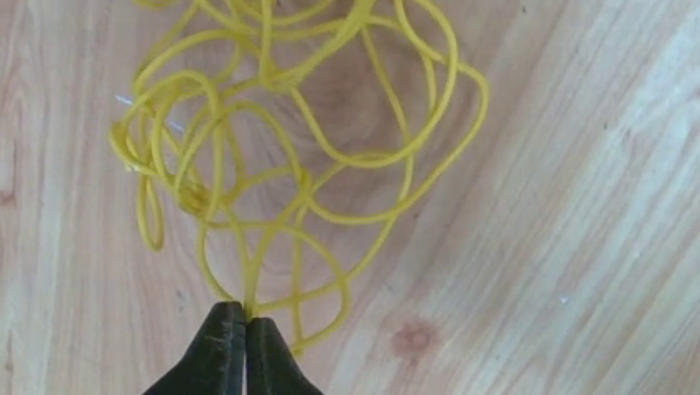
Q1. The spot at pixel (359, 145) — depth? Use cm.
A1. ~19.7 centimetres

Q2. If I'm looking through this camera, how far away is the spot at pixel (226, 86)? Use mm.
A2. ~196 millimetres

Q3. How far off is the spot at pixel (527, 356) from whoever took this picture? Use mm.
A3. ~215 millimetres

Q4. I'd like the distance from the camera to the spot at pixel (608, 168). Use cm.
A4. ~18.8 centimetres

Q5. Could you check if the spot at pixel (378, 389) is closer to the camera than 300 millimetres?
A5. yes

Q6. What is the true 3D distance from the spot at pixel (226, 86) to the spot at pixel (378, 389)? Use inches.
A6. ~4.2 inches

